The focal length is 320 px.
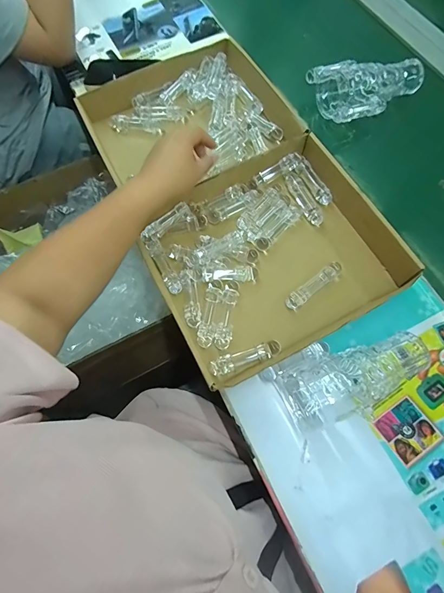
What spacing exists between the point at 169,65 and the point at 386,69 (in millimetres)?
380

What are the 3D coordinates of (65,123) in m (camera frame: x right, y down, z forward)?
(-0.367, -0.405, 0.758)

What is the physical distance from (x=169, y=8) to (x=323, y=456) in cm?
91.7

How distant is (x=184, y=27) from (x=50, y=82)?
37.4cm

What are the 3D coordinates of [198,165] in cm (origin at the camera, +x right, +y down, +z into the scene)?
(-3.1, -17.2, 42.6)

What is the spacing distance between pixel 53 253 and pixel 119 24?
64.5 centimetres

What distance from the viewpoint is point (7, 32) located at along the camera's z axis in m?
0.557

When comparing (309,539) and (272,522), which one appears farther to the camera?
(272,522)

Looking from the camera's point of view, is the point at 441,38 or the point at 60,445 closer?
the point at 60,445

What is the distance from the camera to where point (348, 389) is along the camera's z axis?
38.7cm

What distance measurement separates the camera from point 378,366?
0.385m

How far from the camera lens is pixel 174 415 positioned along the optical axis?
52.6 cm

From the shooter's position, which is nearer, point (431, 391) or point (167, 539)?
point (167, 539)

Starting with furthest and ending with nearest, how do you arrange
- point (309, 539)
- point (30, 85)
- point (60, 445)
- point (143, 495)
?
point (30, 85) > point (309, 539) > point (143, 495) > point (60, 445)

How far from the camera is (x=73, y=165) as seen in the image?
71.5 centimetres

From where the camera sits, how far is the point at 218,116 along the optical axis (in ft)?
1.871

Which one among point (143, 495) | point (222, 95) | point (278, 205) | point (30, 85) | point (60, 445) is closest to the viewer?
point (60, 445)

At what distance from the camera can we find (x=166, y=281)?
46.8cm

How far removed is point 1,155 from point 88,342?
498 mm

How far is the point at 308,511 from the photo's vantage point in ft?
1.258

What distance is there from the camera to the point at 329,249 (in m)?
0.494

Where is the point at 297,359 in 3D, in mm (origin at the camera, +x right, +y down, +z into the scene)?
(99, 82, 425)

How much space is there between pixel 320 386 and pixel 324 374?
0.015 metres
